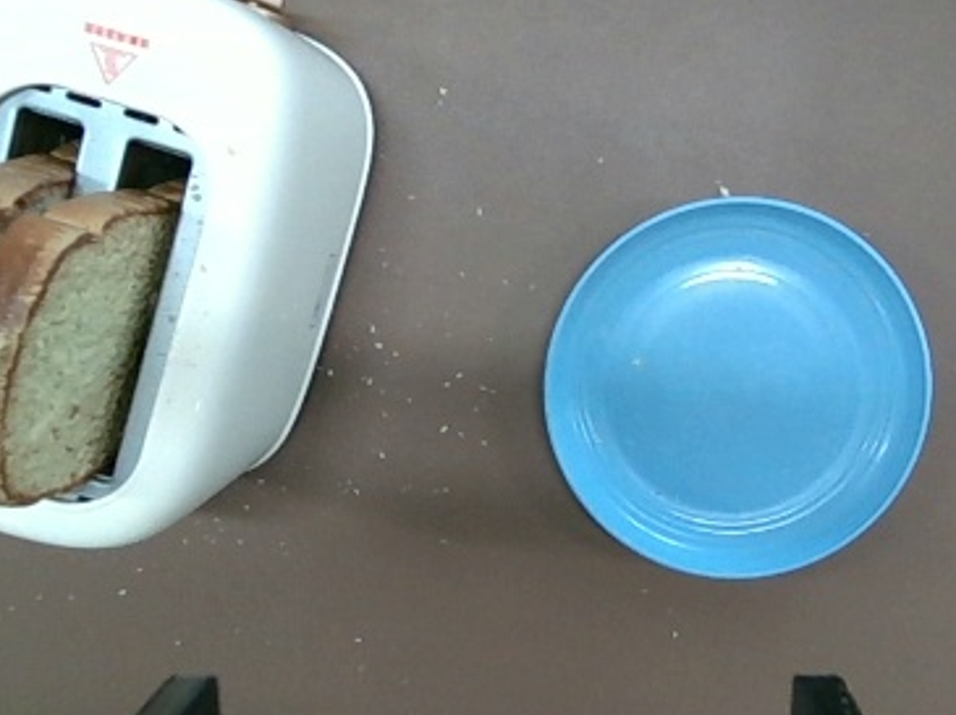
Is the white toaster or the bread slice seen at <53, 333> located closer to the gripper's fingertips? the bread slice
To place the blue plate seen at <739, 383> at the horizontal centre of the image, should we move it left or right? left
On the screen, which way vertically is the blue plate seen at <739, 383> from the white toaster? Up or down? down
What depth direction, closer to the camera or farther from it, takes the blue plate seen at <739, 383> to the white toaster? closer
